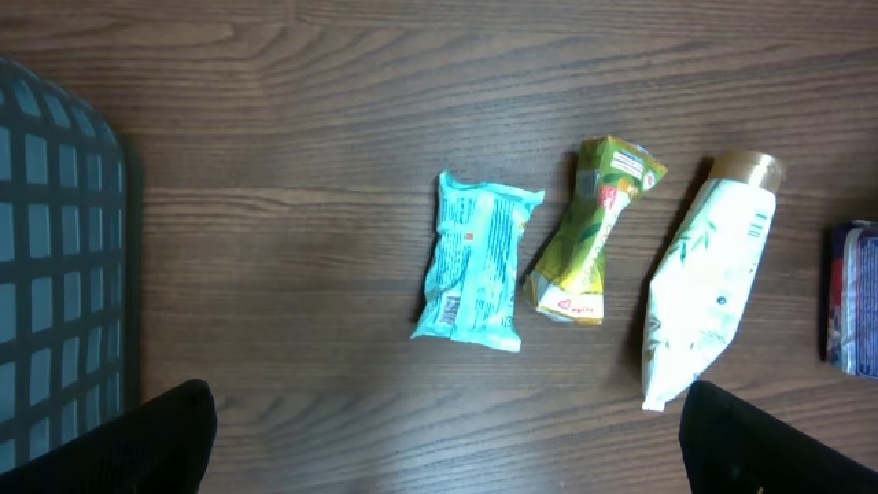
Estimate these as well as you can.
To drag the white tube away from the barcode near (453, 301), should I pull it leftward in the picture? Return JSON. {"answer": "no"}
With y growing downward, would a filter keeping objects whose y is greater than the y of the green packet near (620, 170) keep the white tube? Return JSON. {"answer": "yes"}
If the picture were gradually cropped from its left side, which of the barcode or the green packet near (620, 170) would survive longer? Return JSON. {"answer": "the green packet"}
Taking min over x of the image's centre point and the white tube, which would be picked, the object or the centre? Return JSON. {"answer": "the centre"}
